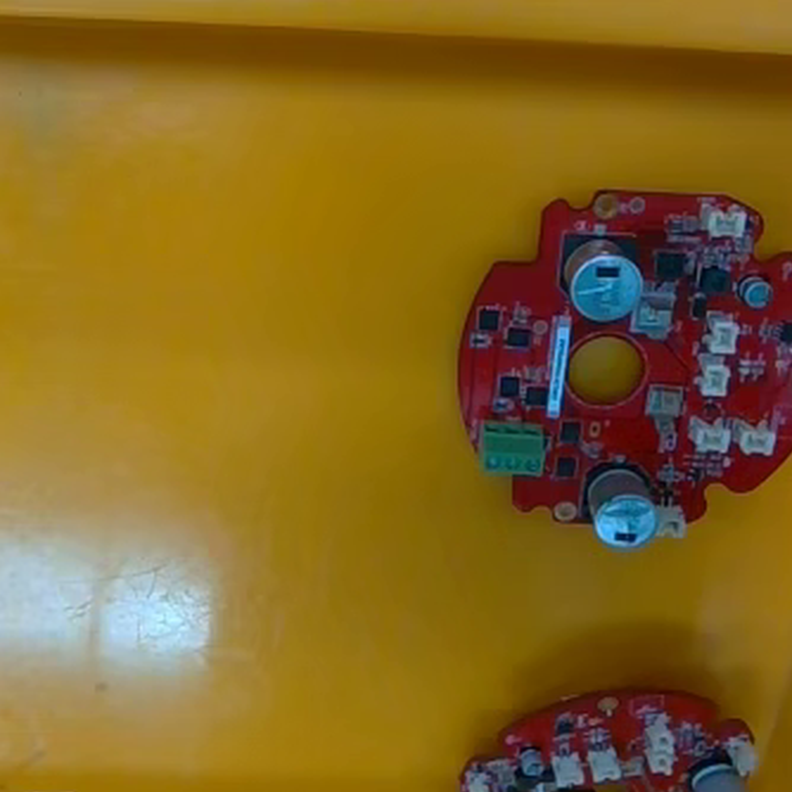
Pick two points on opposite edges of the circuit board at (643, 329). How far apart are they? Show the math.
Actual size ~ 8.7 cm
Edge pixels: (643, 193), (643, 541)
Size in the image = 541 - 193 = 348 px
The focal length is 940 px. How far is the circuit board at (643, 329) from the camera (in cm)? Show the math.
Distance = focal length * actual size / size in the image = 940 * 8.7 / 348 = 23.5 cm
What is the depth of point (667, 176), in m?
0.23
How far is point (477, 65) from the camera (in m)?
0.21
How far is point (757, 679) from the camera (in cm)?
28.9
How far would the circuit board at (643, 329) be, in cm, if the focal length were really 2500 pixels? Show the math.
Distance = focal length * actual size / size in the image = 2500 * 8.7 / 348 = 62.5 cm
